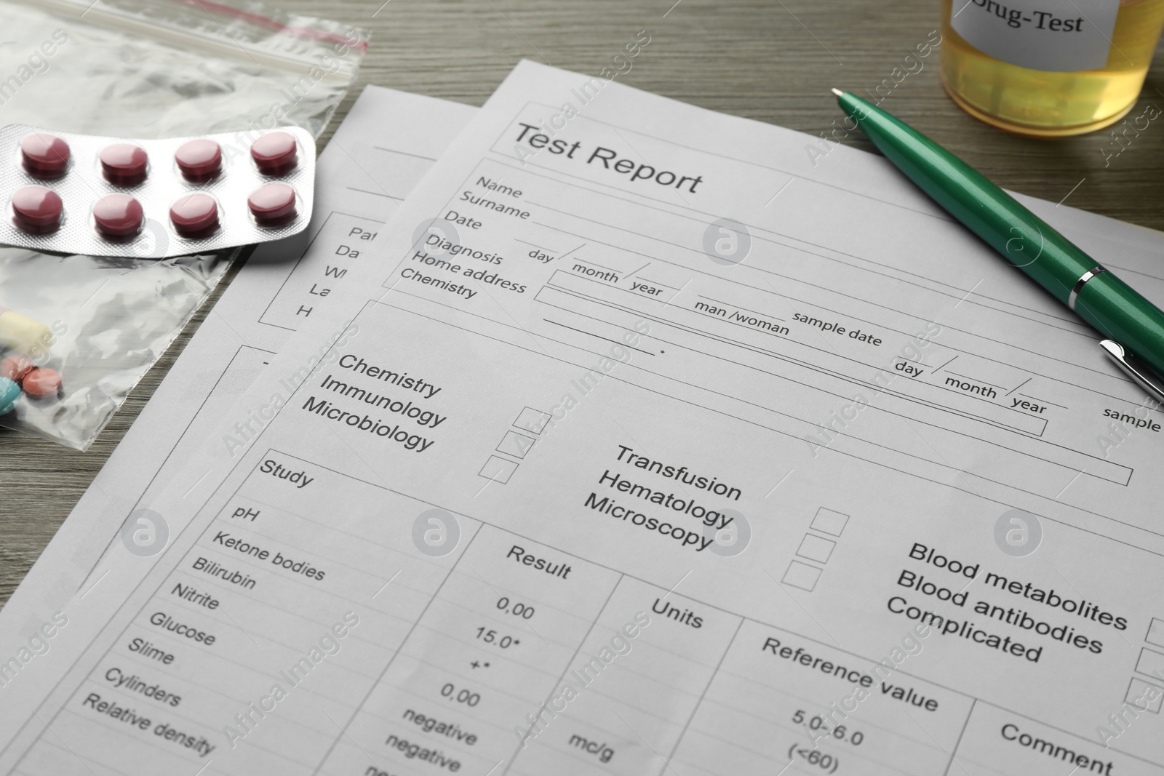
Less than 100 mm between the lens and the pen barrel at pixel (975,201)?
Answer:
Nope
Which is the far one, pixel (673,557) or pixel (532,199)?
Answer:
Pixel (532,199) is the more distant one.
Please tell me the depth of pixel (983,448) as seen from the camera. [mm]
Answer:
Estimated at 256 mm.
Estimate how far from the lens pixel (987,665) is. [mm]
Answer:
About 233 mm.
